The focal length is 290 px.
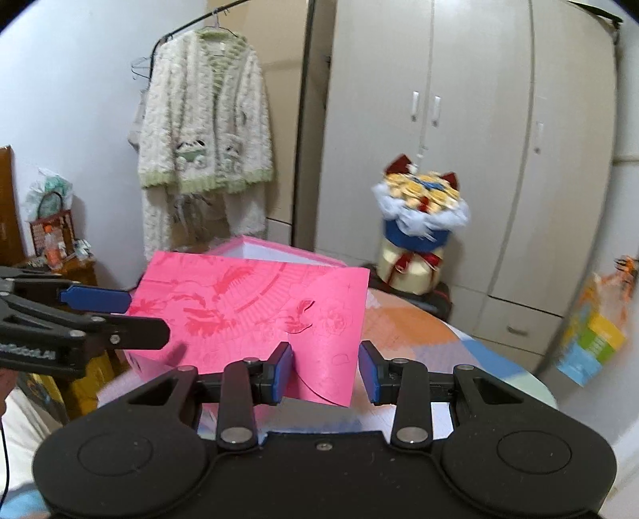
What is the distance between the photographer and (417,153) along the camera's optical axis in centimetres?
88.3

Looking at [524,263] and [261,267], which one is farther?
[524,263]

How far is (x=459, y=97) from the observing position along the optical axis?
742 millimetres

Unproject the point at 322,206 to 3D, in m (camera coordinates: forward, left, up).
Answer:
(1.102, 0.007, 0.284)

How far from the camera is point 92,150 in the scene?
99.5cm

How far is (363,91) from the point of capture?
0.858 m

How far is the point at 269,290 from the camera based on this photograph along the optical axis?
17.7cm

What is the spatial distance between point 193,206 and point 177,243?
22.5 centimetres

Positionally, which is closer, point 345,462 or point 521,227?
point 345,462

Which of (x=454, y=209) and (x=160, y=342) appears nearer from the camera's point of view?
(x=160, y=342)

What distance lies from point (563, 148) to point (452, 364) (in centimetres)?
82.5

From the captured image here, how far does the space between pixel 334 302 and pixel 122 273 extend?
1689 millimetres

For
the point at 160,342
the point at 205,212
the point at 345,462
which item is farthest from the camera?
the point at 205,212

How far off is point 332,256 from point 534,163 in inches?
32.66

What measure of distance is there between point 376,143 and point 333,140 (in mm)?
155

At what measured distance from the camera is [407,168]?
785 mm

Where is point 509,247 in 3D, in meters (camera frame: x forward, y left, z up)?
(0.870, -0.634, 0.117)

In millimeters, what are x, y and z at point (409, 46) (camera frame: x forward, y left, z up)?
(723, -282, 775)

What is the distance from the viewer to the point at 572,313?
0.809 metres

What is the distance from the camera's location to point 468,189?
2.820 ft

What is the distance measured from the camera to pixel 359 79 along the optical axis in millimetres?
843

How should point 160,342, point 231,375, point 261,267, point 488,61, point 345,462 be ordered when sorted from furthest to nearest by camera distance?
1. point 488,61
2. point 261,267
3. point 160,342
4. point 231,375
5. point 345,462

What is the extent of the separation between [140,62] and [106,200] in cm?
73.3
